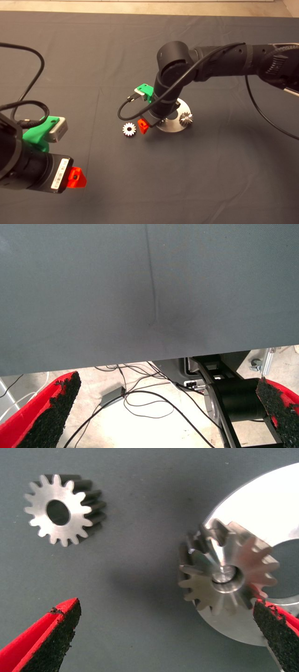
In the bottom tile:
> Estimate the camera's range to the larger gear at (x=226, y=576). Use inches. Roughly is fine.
Maybe 4 inches.
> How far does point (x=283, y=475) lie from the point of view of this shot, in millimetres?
The depth is 96 millimetres.
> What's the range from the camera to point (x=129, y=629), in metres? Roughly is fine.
0.17 metres from the camera.
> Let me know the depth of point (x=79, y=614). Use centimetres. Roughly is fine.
Approximately 10 centimetres.
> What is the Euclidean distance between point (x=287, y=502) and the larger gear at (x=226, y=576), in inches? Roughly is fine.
roughly 2 inches
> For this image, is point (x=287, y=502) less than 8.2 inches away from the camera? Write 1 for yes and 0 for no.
1
